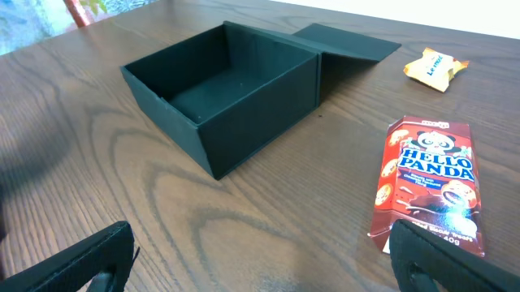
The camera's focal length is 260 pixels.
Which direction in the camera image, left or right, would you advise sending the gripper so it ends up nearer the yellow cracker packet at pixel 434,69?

Right.

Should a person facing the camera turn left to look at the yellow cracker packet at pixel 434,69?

Yes.

